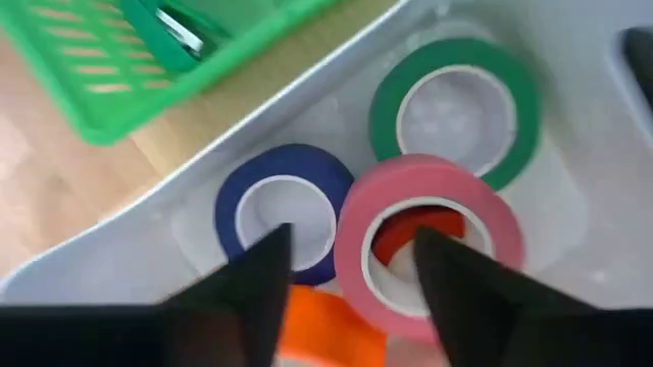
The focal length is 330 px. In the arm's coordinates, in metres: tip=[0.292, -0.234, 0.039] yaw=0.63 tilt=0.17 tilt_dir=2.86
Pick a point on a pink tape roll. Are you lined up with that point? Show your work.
Pink tape roll: at (353, 241)
Spot straight below the gripper: (356, 237)
Gap right in the image ≈ -0.001 m
Gap up in the image ≈ -0.001 m
Image right, in the arm's axes = (cos(yaw), sin(yaw)) = (cos(0.63), sin(0.63)) = (0.808, 0.589)
Image up, in the arm's axes = (-sin(yaw), cos(yaw)) = (-0.589, 0.808)
Move = gap right · image right + gap up · image up = -0.001 · (0.808, 0.589) + (-0.001) · (-0.589, 0.808) = (0.000, -0.001) m
New position = tip + move = (0.292, -0.234) + (0.000, -0.001) = (0.292, -0.235) m
Length of the move = √(0.000² + (-0.001)²) = 0.001 m
Lined up (within 0.02 m)? 0.001 < 0.02, so yes
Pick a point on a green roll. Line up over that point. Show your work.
Green roll: at (455, 107)
Spot straight below the gripper: (356, 237)
Gap right in the image ≈ 0.036 m
Gap up in the image ≈ 0.042 m
Image right, in the arm's axes = (cos(yaw), sin(yaw)) = (cos(0.63), sin(0.63)) = (0.808, 0.589)
Image up, in the arm's axes = (-sin(yaw), cos(yaw)) = (-0.589, 0.808)
Move = gap right · image right + gap up · image up = 0.036 · (0.808, 0.589) + 0.042 · (-0.589, 0.808) = (0.004, 0.055) m
New position = tip + move = (0.292, -0.234) + (0.004, 0.055) = (0.296, -0.179) m
Length of the move = √(0.004² + 0.055²) = 0.055 m
Lined up before moving (within 0.02 m)? 0.055 ≥ 0.02, so no
